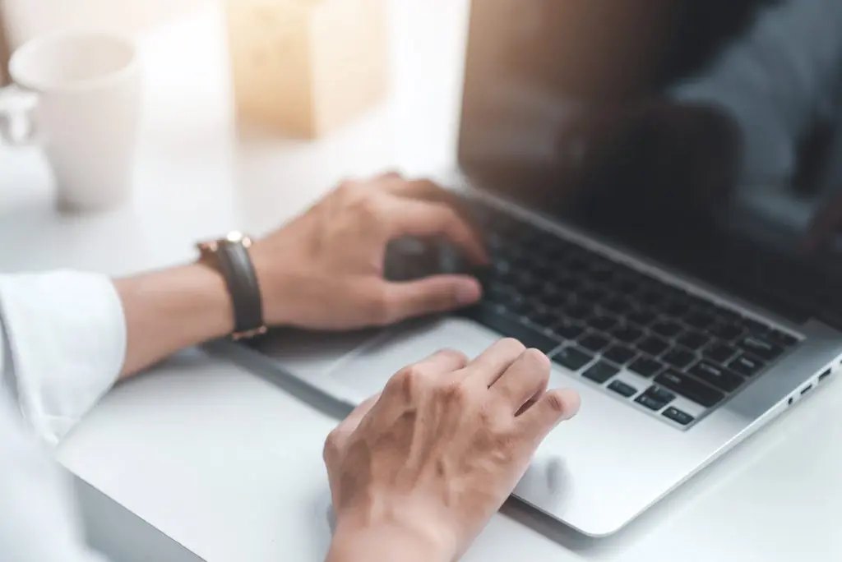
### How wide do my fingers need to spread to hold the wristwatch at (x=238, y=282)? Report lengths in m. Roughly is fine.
0.02 m

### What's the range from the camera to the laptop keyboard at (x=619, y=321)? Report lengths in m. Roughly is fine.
0.83 m

